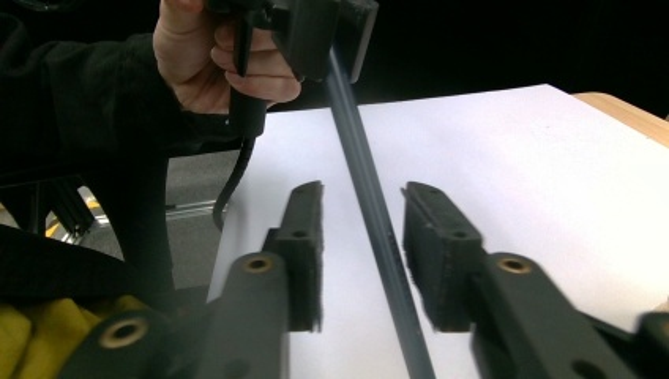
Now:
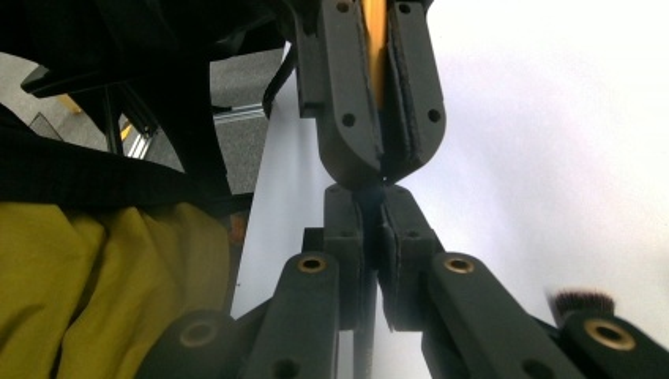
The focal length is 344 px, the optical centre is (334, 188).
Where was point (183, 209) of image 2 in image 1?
[127, 302]
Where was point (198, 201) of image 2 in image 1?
[141, 293]
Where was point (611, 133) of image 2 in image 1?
[510, 215]
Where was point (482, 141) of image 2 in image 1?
hidden
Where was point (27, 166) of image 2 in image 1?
out of view
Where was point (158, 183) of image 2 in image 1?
[102, 274]
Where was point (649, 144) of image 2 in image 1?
[537, 223]
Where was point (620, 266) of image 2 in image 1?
hidden
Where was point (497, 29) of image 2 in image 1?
[418, 138]
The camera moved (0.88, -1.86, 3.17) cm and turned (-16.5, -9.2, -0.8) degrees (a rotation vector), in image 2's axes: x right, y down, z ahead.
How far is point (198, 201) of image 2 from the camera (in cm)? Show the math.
In image 1: (141, 293)
Lens distortion: small
Corrected for the turn = (141, 293) rotated by (16.5, 9.2, 0.8) degrees = (214, 185)
Disparity in x = 214 - 198 = 16 px
Pixels from centre = 214 - 334 = -120 px
Depth = (focal length * move right - pixels from centre * move ahead) / disparity = (344 * 0.88 - (-120) * 3.17) / 16 = (302.72 - (-380.4)) / 16 = 683.12 / 16 = 42.7 cm
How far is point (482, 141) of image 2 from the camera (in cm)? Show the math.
In image 1: hidden, so can't triangulate
Depth by eye: about 27.0 cm
